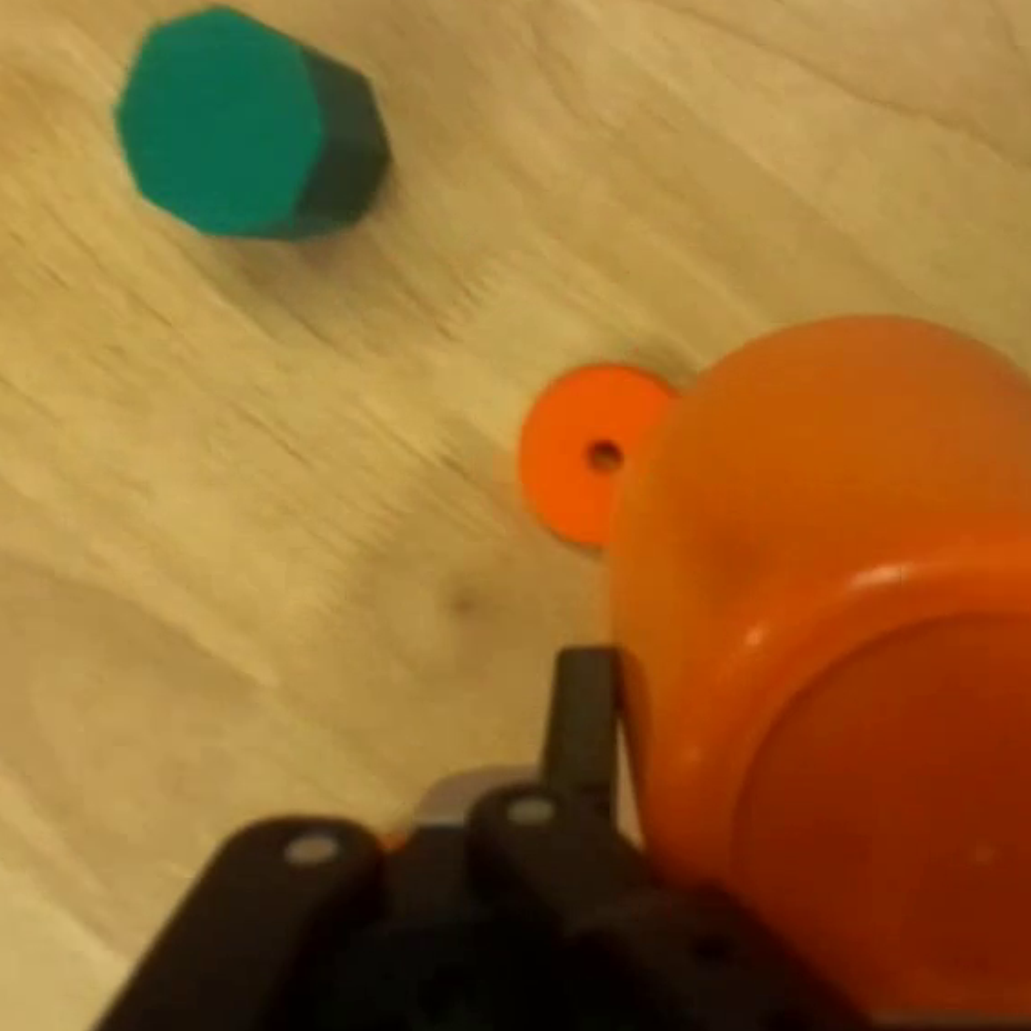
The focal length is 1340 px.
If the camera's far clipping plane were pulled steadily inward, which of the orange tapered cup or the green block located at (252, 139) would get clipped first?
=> the green block
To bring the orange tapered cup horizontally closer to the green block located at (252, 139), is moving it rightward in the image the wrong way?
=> yes
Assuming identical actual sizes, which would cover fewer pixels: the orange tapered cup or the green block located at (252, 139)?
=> the green block
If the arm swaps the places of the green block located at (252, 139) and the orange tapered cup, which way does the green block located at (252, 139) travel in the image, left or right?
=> right
